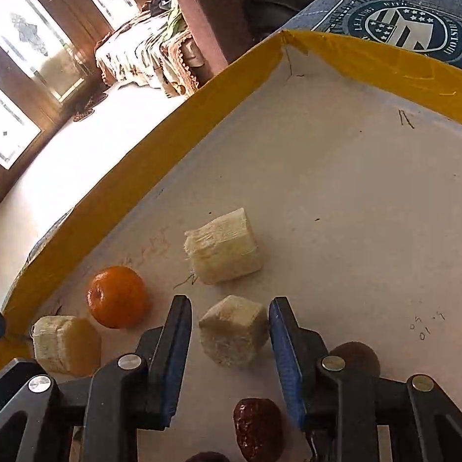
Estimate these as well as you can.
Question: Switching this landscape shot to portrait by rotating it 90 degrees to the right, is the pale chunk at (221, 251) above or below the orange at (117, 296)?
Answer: below

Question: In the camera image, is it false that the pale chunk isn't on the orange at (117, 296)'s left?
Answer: no

